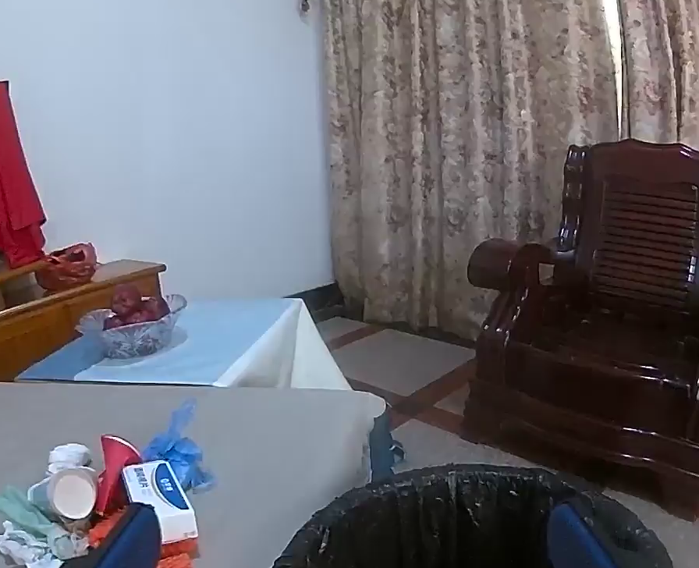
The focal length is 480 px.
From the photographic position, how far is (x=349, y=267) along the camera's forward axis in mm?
2866

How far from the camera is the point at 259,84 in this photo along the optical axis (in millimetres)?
2463

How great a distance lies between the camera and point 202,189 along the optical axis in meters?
2.288

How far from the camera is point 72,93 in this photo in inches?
67.23

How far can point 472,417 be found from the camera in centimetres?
142.3

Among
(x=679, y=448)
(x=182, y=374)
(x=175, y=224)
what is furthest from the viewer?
(x=175, y=224)

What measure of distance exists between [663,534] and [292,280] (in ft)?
7.575

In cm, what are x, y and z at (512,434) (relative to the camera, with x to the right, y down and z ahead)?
(50.2, 44.8, 135.1)

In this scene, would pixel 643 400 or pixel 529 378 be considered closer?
pixel 643 400

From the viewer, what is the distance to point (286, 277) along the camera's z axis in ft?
9.093

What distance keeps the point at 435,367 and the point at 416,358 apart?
0.148m

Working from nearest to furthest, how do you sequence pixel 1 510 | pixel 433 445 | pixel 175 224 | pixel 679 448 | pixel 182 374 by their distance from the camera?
pixel 1 510, pixel 182 374, pixel 679 448, pixel 433 445, pixel 175 224

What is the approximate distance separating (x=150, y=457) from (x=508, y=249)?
43.73 inches

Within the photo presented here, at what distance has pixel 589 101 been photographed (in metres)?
1.734

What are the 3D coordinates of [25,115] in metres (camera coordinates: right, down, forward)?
(-1.311, -0.759, 1.560)

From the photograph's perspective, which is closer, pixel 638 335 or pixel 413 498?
pixel 413 498

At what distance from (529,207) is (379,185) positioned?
0.832 meters

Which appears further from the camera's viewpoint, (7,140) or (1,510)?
(7,140)

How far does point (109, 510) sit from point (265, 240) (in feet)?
7.491

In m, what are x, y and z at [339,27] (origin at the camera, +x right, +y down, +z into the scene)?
(-0.062, -1.549, 2.585)

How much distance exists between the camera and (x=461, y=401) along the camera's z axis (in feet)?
5.587

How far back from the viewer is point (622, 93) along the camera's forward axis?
1612 mm

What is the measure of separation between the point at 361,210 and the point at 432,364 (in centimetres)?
101.7
